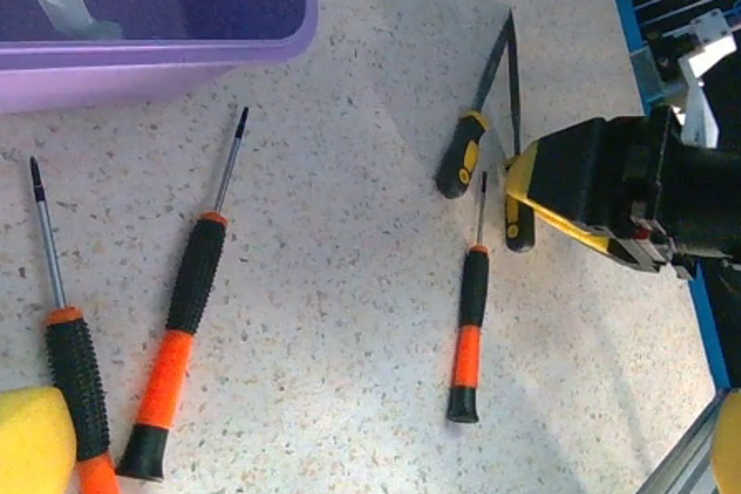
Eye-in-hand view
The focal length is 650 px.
Would swinging the camera right bring the orange-handled screwdrivers at <174, 340> closer to the middle of the image?
Options: no | yes
Answer: no
Suppose the image is mirrored across its vertical midline. Is the orange-handled screwdrivers at <174, 340> then right or left of centre?
Options: left | right
Answer: right
